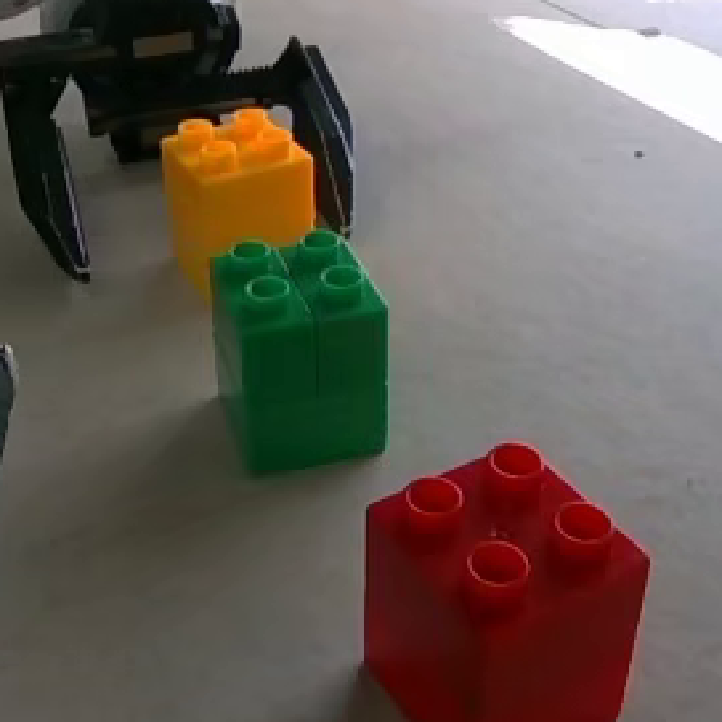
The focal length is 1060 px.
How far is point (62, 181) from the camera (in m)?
0.290
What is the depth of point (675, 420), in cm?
22.9
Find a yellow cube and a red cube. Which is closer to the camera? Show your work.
Yellow cube: pixel (237, 176), depth ≈ 26.1 cm
Red cube: pixel (503, 582), depth ≈ 15.0 cm
Depths: 15.0 < 26.1
Answer: red cube
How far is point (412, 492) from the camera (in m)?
0.161
